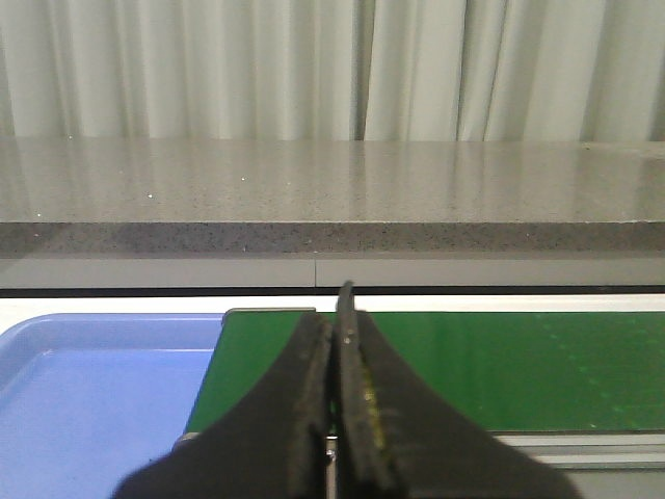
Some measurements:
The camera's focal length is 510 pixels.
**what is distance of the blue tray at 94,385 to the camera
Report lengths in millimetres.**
450

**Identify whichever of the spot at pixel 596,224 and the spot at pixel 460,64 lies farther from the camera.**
spot at pixel 460,64

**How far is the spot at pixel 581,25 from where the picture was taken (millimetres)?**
1111

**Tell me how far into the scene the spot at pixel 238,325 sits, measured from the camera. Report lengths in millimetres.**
419

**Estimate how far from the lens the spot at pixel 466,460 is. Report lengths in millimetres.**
61

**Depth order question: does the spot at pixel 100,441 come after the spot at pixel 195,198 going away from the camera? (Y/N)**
N

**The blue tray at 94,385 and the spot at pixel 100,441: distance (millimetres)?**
76

